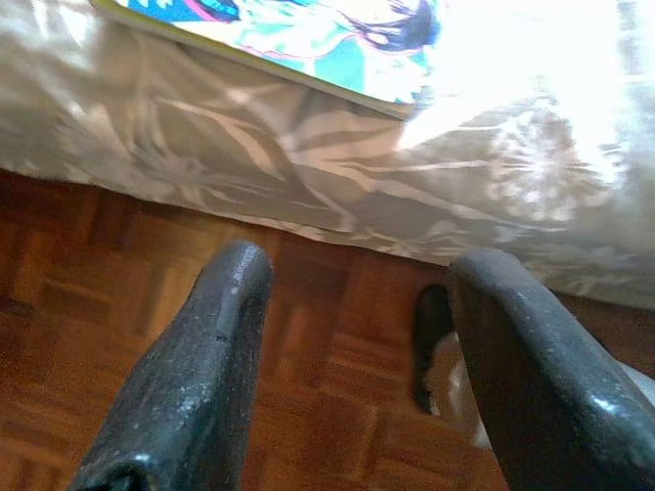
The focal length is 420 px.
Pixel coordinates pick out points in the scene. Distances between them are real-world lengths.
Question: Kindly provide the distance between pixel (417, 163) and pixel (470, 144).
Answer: Approximately 3.1 cm.

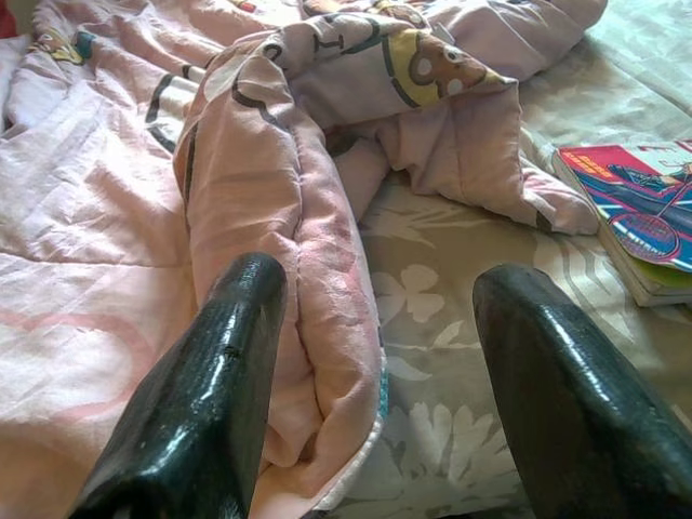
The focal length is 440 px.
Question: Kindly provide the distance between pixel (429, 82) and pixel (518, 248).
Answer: Approximately 10.9 cm.

